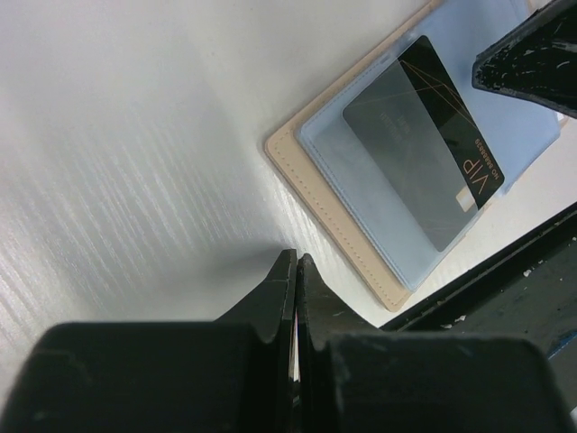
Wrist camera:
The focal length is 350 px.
### Quick one: depth of the surface at (x=297, y=299)?
about 9.7 cm

### I'd like the distance from the camera to the surface at (x=180, y=419).
about 2.9 cm

### Which of the surface at (x=220, y=284) and the surface at (x=411, y=258) is the camera farther from?
the surface at (x=411, y=258)

### Who's closer to the camera, the surface at (x=150, y=188) or the surface at (x=344, y=232)?
the surface at (x=150, y=188)

### Let me know the depth of the surface at (x=441, y=18).
about 16.1 cm

### Tell me how far it is between the surface at (x=441, y=18) and the surface at (x=344, y=232).
about 10.9 cm

### Checking: how far is the surface at (x=297, y=299) from the surface at (x=220, y=284)?
about 5.5 cm

